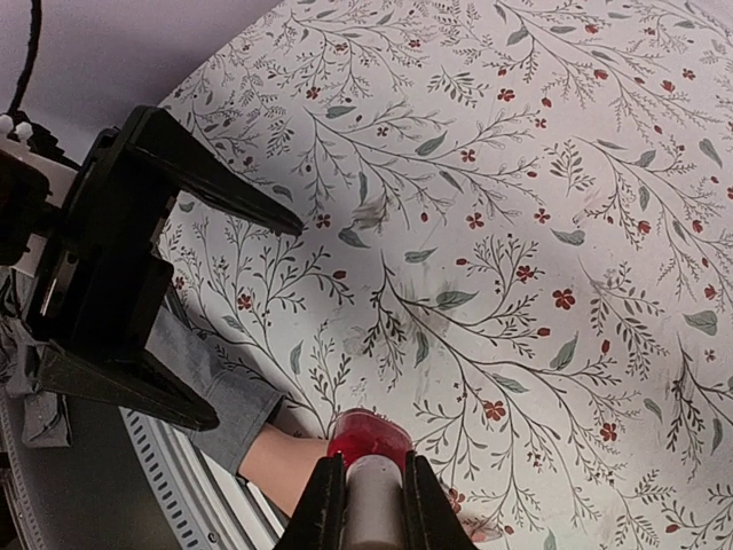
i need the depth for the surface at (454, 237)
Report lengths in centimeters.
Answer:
30.4 centimeters
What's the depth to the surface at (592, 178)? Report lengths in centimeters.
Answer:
28.1 centimeters
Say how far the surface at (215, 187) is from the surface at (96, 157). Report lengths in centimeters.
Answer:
6.7 centimeters
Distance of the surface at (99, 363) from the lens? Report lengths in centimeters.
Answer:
13.2 centimeters
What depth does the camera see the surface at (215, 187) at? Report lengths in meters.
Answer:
0.139 meters
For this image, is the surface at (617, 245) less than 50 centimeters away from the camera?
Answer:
yes
